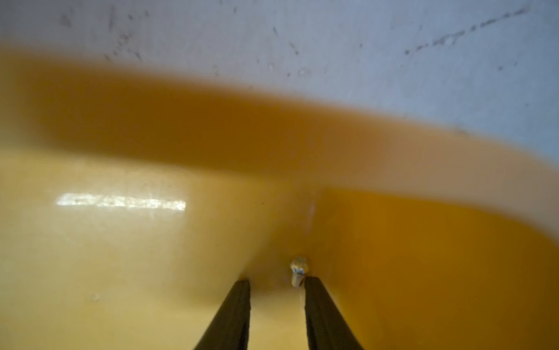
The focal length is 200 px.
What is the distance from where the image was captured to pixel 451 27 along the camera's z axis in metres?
0.081

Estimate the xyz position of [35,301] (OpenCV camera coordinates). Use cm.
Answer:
(-10.2, 4.9, 8.3)

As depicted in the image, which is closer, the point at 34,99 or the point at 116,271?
the point at 34,99

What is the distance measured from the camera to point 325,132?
0.082m

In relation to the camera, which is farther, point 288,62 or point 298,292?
point 298,292

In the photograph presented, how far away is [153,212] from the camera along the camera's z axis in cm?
7.8

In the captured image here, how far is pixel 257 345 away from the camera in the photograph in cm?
10.4

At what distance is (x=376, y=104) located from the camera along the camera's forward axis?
0.085 meters

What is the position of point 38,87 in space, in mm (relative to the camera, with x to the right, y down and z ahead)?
(-73, -25, 60)

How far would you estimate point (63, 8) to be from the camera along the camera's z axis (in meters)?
0.060

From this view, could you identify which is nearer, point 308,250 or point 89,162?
point 89,162

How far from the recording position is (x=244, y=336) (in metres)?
0.083

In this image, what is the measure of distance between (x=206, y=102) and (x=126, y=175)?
0.037 meters

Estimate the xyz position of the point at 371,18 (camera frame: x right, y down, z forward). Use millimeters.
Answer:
(34, -54, 76)

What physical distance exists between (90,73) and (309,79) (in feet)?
0.241

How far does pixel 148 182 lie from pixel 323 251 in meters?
0.077

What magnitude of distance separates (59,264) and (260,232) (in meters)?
0.081

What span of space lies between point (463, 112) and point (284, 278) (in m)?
0.106

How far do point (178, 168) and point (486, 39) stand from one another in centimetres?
13.2

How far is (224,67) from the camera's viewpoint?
0.072 metres

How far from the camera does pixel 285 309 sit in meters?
0.101
